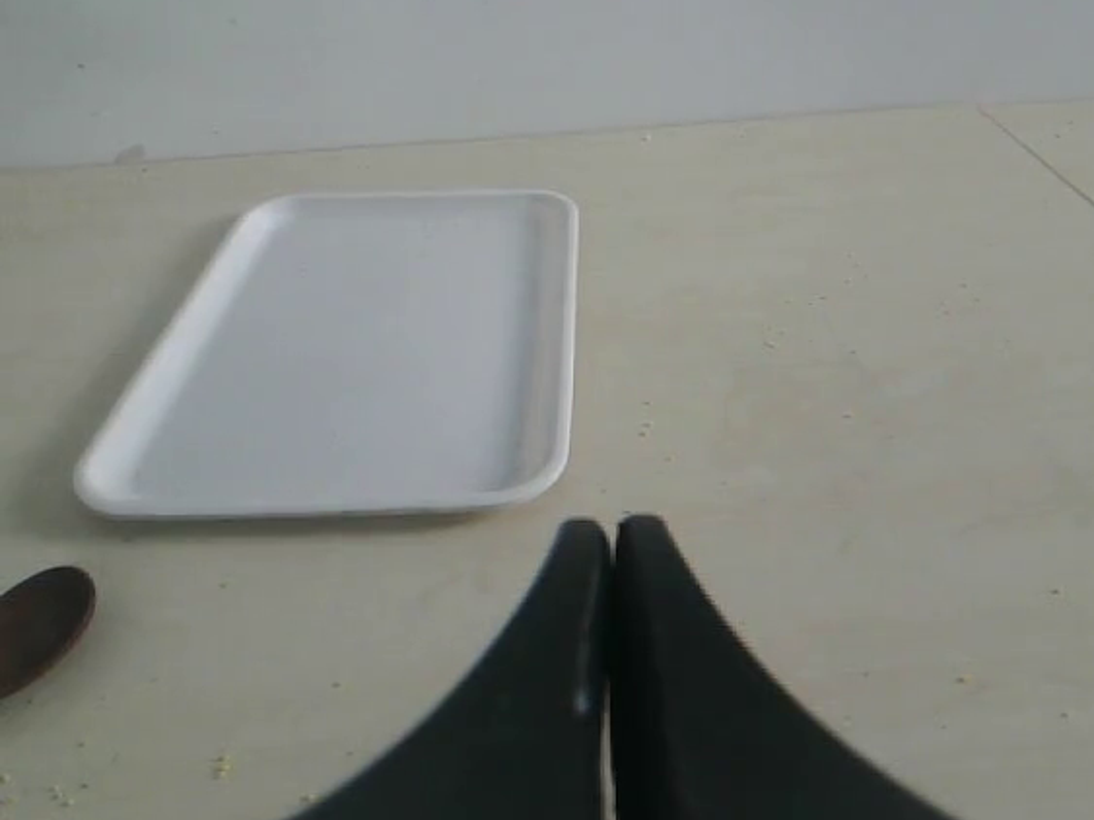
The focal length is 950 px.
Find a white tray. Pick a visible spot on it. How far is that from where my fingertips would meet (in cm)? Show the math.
Where the fingertips would meet: pixel (612, 584), depth: about 12.0 cm
White tray: pixel (370, 350), depth: about 45.8 cm
Ahead = object depth - fingertip depth = 45.8 - 12.0 = 33.8 cm
Right of the fingertips: about -11.7 cm
Down from the fingertips: about -2.2 cm
Total distance = sqrt(ahead^2 + right^2 + down^2) = sqrt(33.8^2 + (-11.7)^2 + (-2.2)^2) = 35.8 cm
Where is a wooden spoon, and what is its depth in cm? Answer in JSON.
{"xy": [45, 613], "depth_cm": 32.0}
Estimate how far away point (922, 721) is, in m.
0.296
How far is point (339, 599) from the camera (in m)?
0.340
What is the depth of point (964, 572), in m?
0.344
